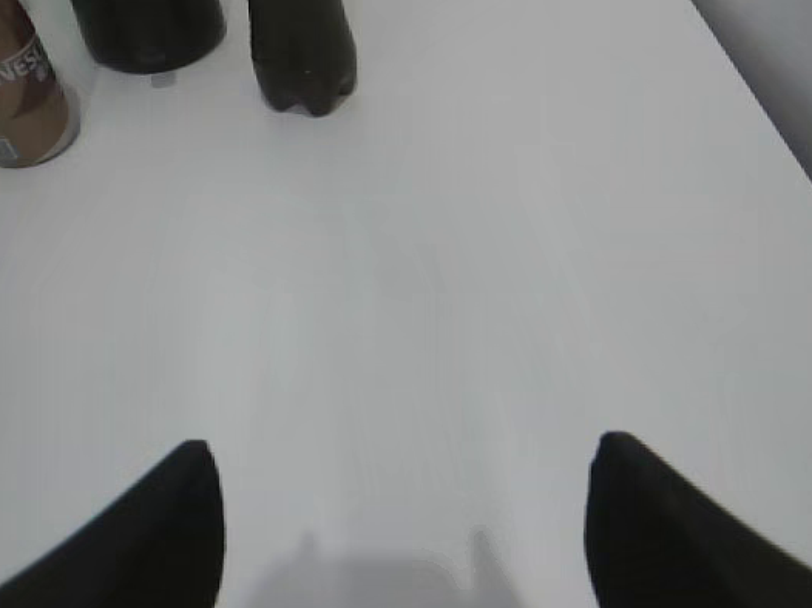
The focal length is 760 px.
Lining the jaws up with the black mug requires a translation of 0.152 meters to the left and 0.051 meters up.
The lateral shift required before the jaws line up with the dark cola bottle @ (304, 51) is 0.049 meters to the left.
The forward offset of the black mug from the gripper's fingertips along the gripper's pointing direction is 0.379 meters.
The estimated depth of the dark cola bottle @ (304, 51) from the camera is 0.406 meters.
